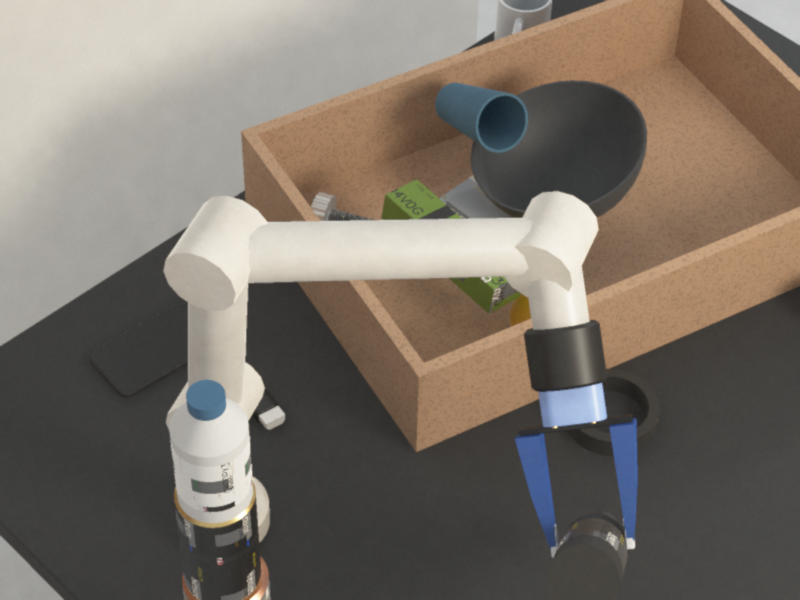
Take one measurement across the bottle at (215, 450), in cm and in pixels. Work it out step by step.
Actual span ≈ 5.9 cm
Endpoints: (172, 455), (249, 447)
Span in pixels = sqrt((249 - 172)^2 + (455 - 447)^2) = 77 px
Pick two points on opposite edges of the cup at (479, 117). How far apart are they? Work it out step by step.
Actual span ≈ 5.9 cm
Endpoints: (475, 141), (486, 89)
Span in pixels = sqrt((486 - 475)^2 + (141 - 89)^2) = 53 px
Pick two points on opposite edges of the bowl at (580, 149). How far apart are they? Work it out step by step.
Actual span ≈ 19.2 cm
Endpoints: (472, 149), (645, 149)
Span in pixels = 645 - 472 = 173 px
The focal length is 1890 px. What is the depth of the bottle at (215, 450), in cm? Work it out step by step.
Distance from the camera = focal length * actual span / span in pixels = 1890 * 5.9 / 77 = 144.8 cm
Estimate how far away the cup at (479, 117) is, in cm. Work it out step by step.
Distance from the camera = focal length * actual span / span in pixels = 1890 * 5.9 / 53 = 210.4 cm
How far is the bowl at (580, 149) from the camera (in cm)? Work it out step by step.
Distance from the camera = focal length * actual span / span in pixels = 1890 * 19.2 / 173 = 209.8 cm
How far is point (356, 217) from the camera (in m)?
2.112
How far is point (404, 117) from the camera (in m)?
2.177
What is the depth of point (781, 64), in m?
2.166
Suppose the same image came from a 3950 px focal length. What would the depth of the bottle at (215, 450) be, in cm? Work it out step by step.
Distance from the camera = focal length * actual span / span in pixels = 3950 * 5.9 / 77 = 302.7 cm
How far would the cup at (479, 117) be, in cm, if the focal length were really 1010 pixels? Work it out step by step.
Distance from the camera = focal length * actual span / span in pixels = 1010 * 5.9 / 53 = 112.4 cm
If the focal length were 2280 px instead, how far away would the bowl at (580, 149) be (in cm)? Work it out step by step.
Distance from the camera = focal length * actual span / span in pixels = 2280 * 19.2 / 173 = 253.0 cm
